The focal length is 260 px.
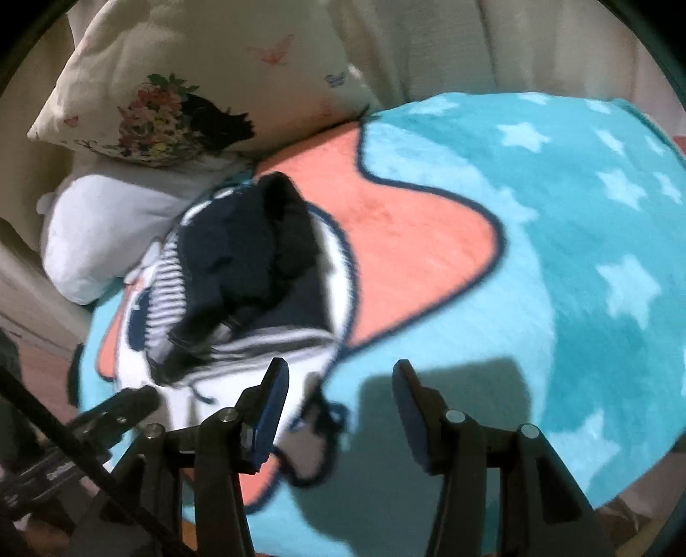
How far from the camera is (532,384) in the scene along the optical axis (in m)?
0.10

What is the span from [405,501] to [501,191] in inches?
8.42

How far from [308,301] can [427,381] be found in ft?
0.27

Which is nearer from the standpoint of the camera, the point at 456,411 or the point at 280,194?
the point at 456,411

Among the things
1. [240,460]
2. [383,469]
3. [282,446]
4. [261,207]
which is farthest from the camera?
[261,207]

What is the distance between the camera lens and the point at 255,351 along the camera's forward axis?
16.1cm

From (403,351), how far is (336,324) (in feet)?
0.15

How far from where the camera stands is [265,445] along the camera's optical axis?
74 millimetres

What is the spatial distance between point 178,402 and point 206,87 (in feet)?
0.92

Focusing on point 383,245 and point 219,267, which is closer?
point 219,267

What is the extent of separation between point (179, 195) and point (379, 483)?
1.200 ft

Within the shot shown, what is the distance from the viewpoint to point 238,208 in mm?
170

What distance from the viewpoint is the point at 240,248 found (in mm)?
159

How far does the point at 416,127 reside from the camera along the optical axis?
0.21 metres

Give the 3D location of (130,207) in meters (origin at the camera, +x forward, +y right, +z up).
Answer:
(0.246, -0.269, 0.113)

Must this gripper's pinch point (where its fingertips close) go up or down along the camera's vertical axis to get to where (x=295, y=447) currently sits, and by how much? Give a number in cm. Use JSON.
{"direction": "down", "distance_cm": 5.4}

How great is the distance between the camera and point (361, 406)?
13.5 cm

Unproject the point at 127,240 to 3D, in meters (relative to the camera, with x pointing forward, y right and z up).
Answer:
(0.266, -0.287, 0.075)

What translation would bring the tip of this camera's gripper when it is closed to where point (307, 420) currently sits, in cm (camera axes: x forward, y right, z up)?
(1.3, -2.0, -3.7)

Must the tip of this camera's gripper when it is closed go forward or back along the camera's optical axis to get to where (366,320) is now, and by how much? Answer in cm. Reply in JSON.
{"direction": "forward", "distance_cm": 2.9}

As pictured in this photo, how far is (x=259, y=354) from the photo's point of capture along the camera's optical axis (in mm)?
166

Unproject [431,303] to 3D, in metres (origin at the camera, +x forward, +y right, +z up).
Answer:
(0.148, 0.054, -0.005)

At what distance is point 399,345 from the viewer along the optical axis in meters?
0.14

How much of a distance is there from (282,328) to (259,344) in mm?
20

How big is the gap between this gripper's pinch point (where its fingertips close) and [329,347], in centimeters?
3.0

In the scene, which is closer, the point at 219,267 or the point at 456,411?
the point at 456,411

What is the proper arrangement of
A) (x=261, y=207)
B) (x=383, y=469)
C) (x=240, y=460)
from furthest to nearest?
(x=261, y=207)
(x=383, y=469)
(x=240, y=460)
